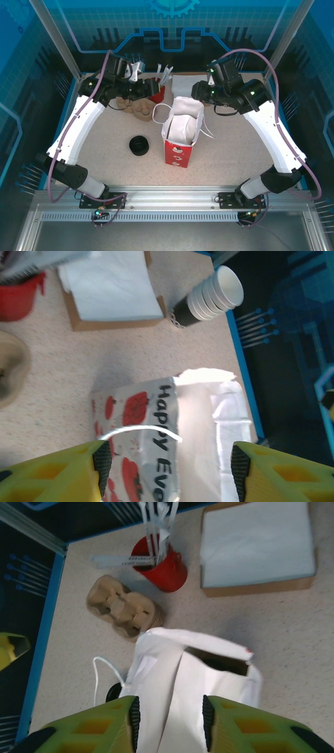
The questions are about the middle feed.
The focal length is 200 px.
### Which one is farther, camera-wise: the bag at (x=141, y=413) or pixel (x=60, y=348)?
pixel (x=60, y=348)

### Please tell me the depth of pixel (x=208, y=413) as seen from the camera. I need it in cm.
30.6

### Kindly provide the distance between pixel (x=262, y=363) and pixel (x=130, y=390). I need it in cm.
62.5

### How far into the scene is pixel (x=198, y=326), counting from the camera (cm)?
64.4

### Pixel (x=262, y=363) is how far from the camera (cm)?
74.7

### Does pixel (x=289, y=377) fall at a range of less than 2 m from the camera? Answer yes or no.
yes

